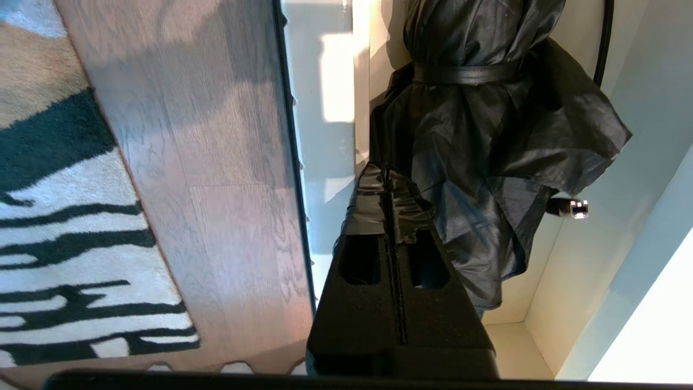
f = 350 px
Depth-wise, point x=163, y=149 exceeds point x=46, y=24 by 10.6 cm.
